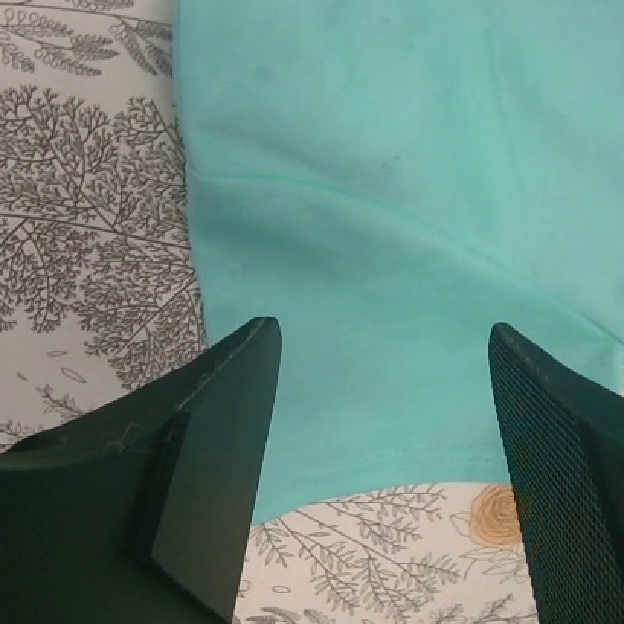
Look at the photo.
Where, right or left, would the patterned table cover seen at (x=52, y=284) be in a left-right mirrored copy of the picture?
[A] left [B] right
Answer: [B]
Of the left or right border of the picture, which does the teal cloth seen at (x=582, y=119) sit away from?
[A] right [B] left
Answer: [B]
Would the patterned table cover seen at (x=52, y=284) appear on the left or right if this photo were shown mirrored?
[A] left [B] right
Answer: [B]
